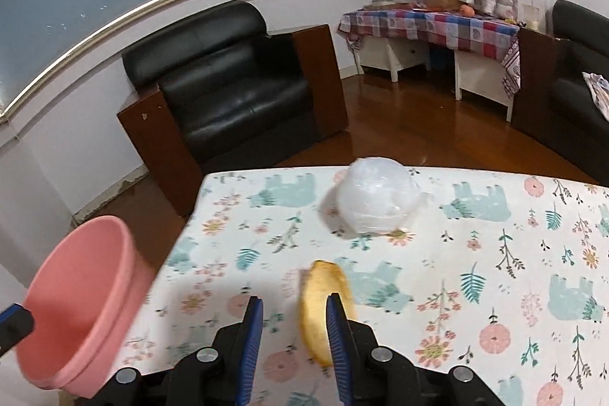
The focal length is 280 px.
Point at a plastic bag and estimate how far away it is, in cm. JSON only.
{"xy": [377, 193], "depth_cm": 17.3}
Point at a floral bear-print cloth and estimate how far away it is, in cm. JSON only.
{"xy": [514, 277], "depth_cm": 14.7}
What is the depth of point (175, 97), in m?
1.15
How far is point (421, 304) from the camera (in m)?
0.16
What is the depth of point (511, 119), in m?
1.00
